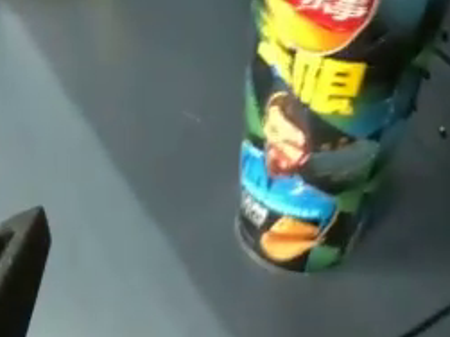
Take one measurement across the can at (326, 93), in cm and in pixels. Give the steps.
Real span ≈ 6.6 cm
Edge pixels: (245, 85), (415, 102)
Span in pixels = √((415 - 245)² + (102 - 85)²) = 171 px
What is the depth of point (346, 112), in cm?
20.4
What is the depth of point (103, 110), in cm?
37.1
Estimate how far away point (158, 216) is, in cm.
32.6
